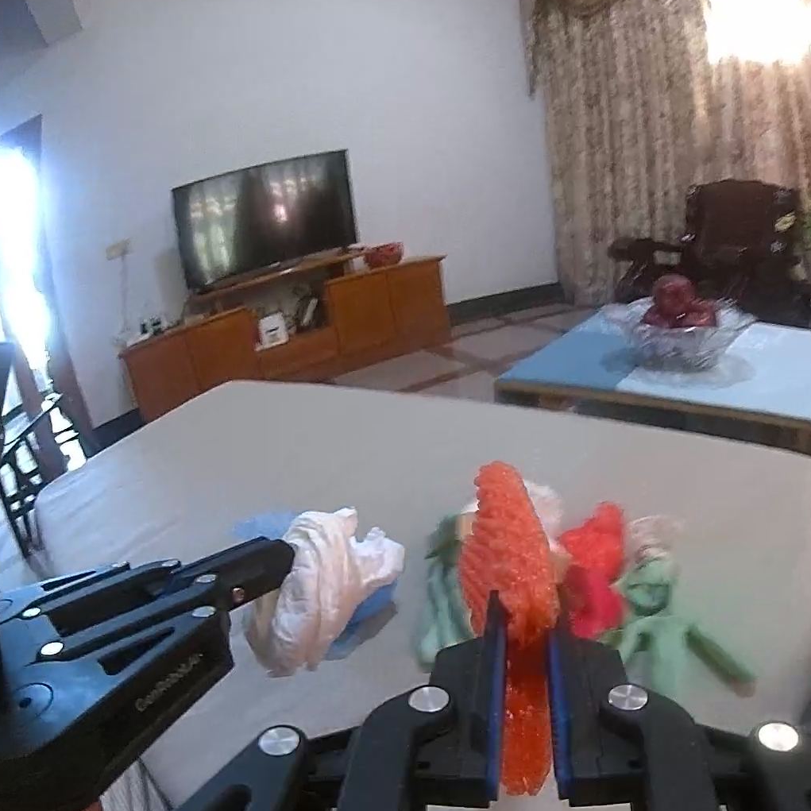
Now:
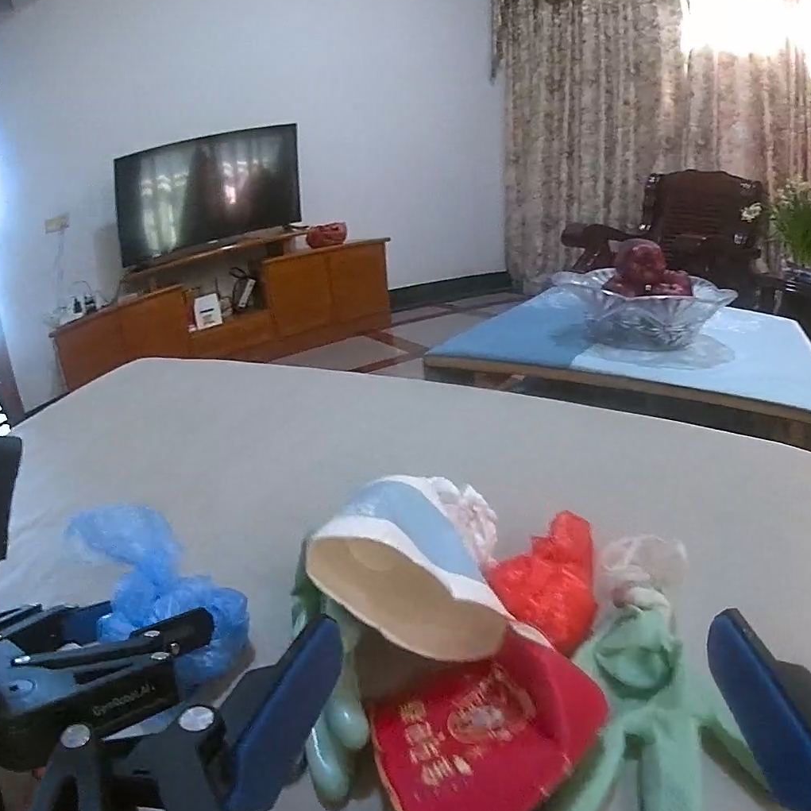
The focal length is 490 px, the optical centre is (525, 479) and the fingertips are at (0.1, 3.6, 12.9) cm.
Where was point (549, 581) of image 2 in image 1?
[595, 543]
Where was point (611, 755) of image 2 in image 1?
[628, 643]
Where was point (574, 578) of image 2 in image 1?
[611, 542]
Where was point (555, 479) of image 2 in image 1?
[603, 480]
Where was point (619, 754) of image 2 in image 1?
[634, 643]
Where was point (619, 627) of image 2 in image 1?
[638, 571]
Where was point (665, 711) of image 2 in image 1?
[662, 619]
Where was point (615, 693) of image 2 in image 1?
[633, 611]
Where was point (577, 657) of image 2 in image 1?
[610, 588]
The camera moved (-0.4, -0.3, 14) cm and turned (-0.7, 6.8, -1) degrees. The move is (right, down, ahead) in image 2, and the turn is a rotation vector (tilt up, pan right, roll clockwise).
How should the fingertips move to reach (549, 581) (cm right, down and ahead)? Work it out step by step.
Match in image 1: (595, 543)
Lens distortion: small
Corrected for the turn = (595, 543) rotated by (0.7, -6.8, 1) degrees = (535, 537)
Shift in y = 537 - 581 = -44 px
Pixels from centre = 537 - 479 = 58 px
Depth = (focal length * move down - pixels from centre * move ahead) / shift = (490 * (-0.3) - 58 * 14) / (-44) = (-147 - 812) / (-44) = -959 / (-44) = 21.8 cm
Right of the camera = (x - centre x) * depth / focal length = (549 - 525) * 21.8 / 490 = 1.1 cm
Down from the camera = (y - centre y) * depth / focal length = (581 - 479) * 21.8 / 490 = 4.5 cm
Offset = (right, down, depth) - fingertips = (1.1, 4.5, 21.8) - (0.1, 3.6, 12.9) = (1.0, 0.9, 8.9) cm
Is that point where the fingertips would close? no
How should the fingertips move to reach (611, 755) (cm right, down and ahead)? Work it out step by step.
Match in image 1: (628, 643)
Lens distortion: too large to triangulate
Estimated depth ≈ 16.0 cm
Right of the camera ≈ 3.2 cm
Down from the camera ≈ 10.3 cm
Offset = (right, down, depth) - fingertips = (3.2, 10.3, 16.0) - (0.1, 3.6, 12.9) = (3.1, 6.7, 3.1) cm
Is that point where the fingertips would close? no
